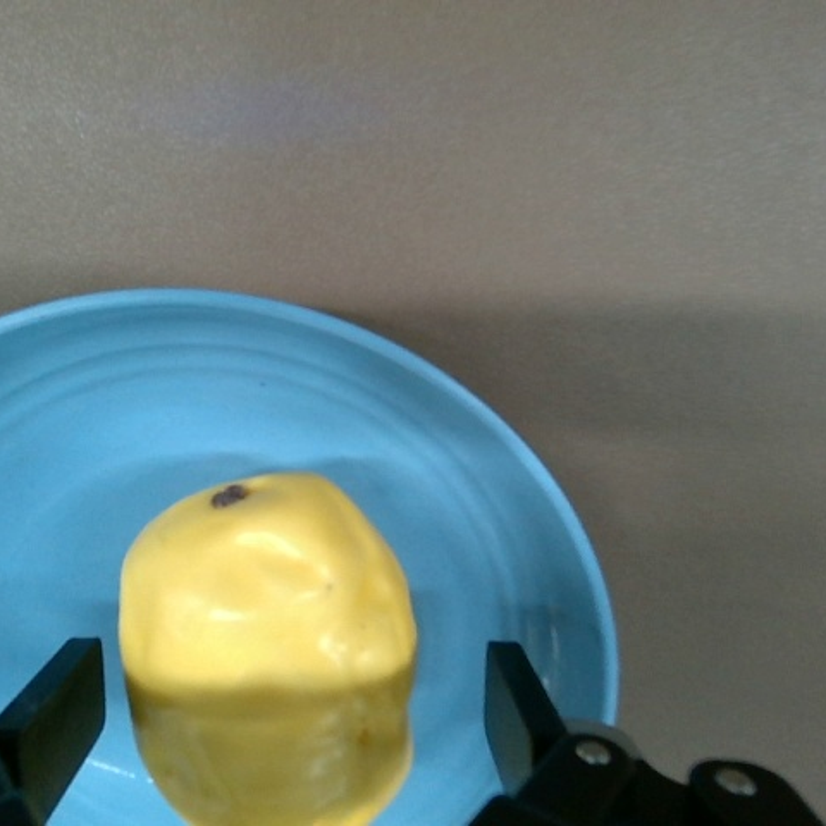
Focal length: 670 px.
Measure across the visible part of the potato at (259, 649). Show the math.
Real span ≈ 6.0 cm
Endpoints: (121, 649), (417, 649)
Span in the image = 417 - 121 = 296 px
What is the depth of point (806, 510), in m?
0.172
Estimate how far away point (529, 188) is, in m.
0.151
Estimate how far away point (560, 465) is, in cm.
16.8
